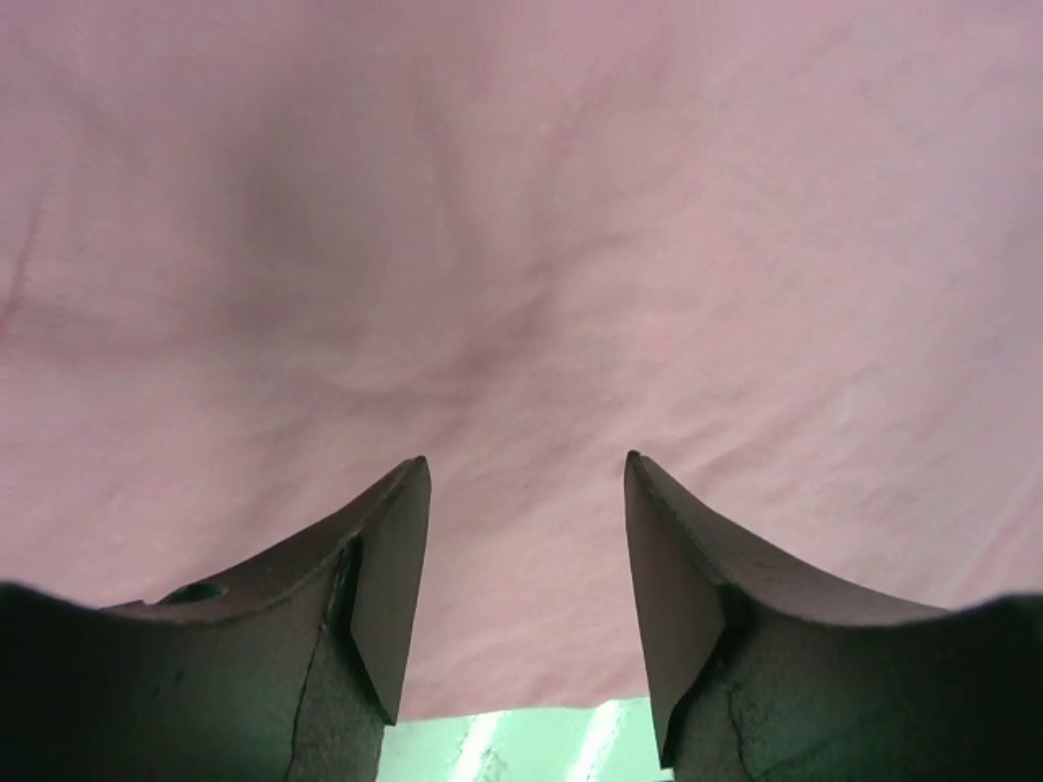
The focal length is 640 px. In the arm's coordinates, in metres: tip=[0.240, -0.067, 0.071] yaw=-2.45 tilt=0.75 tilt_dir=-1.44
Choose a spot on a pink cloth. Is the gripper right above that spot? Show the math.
Pink cloth: pixel (323, 240)
Where the gripper would land: (439, 408)
Offset right in the image ~ -0.031 m
Offset up in the image ~ 0.053 m
Image right, in the arm's axes = (cos(yaw), sin(yaw)) = (cos(-2.45), sin(-2.45)) = (-0.770, -0.638)
Image up, in the arm's axes = (-sin(yaw), cos(yaw)) = (0.638, -0.770)
Move = offset right * image right + offset up * image up = -0.031 * (-0.770, -0.638) + 0.053 * (0.638, -0.770) = (0.058, -0.021) m
Goal = tip + move = (0.240, -0.067) + (0.058, -0.021) = (0.298, -0.088) m
Length of the move = sqrt(0.058**2 + (-0.021)**2) = 0.062 m
Lined up (within 0.02 m)? 0.062 >= 0.02, so no
